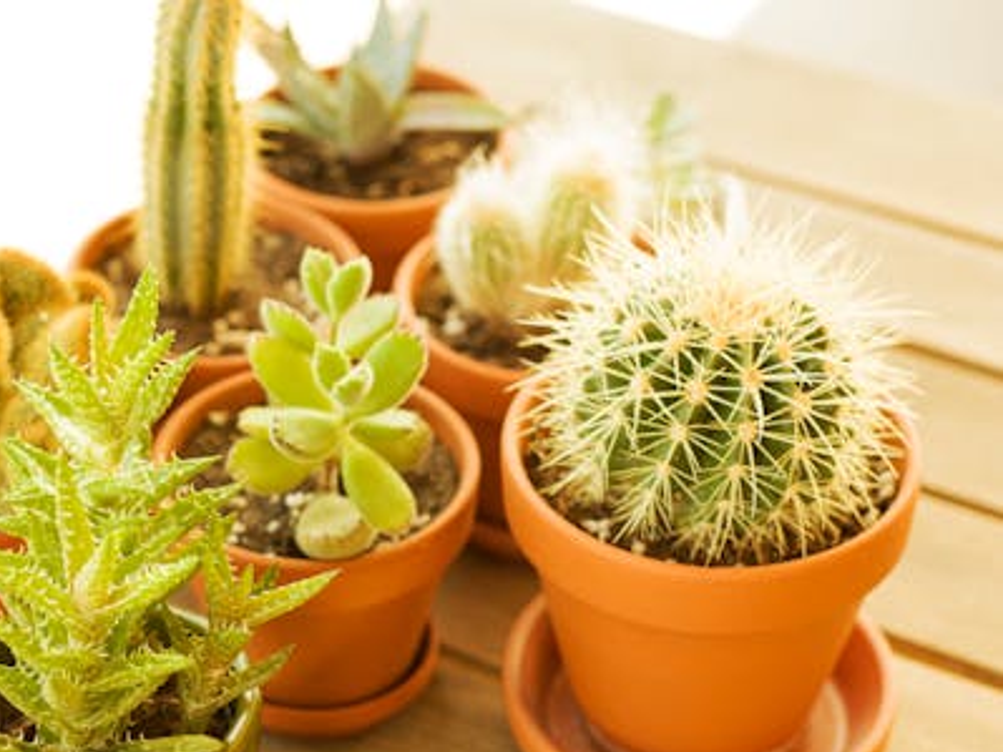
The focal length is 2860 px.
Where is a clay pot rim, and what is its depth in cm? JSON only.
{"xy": [677, 567], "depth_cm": 74.7}
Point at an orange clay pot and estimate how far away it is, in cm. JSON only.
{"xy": [697, 627], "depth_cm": 75.4}
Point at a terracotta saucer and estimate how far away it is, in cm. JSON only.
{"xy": [360, 710], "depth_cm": 81.4}
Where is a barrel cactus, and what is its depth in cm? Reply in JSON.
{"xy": [715, 396], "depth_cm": 73.8}
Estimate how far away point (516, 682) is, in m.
0.816
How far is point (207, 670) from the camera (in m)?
0.722
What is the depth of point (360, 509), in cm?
77.0
